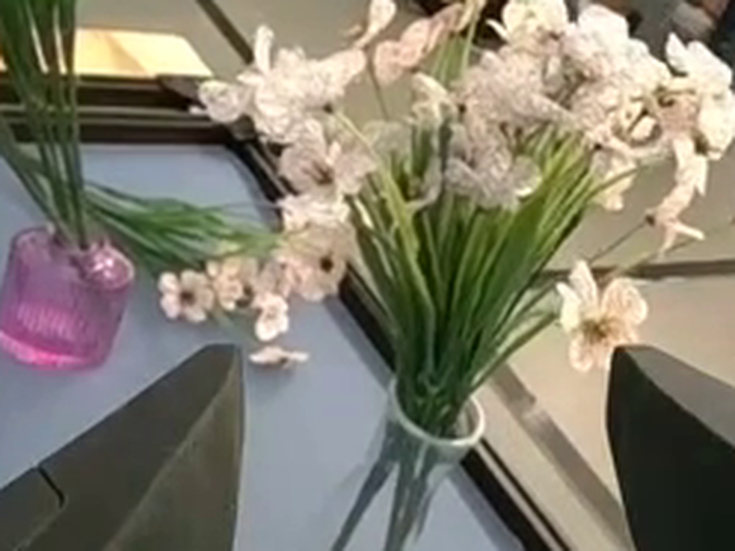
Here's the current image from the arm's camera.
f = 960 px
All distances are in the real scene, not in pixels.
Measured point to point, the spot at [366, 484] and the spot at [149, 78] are 0.50 metres apart.
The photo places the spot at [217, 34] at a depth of 2.81 metres.
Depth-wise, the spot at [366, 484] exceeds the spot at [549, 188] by 0.14 metres.
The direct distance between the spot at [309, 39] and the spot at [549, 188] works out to 2.79 metres.
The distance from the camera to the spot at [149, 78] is 0.83 metres.
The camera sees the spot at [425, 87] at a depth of 0.31 metres.
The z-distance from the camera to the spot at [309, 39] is 3.00 metres.
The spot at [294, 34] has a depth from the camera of 3.00 metres.
